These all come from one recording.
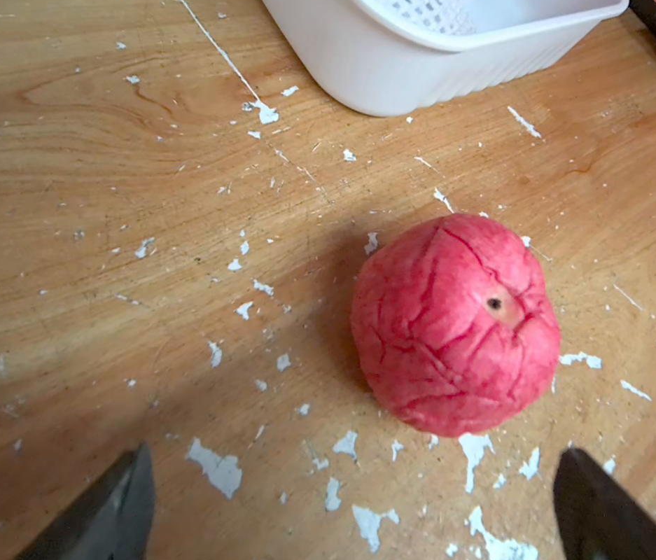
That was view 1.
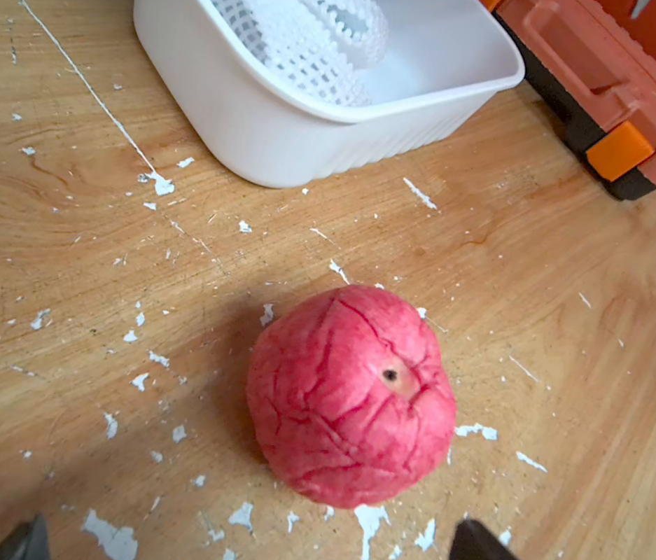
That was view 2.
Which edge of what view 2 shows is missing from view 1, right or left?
Right
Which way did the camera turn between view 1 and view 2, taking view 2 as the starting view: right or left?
Left
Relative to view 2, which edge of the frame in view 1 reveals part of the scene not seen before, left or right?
Left
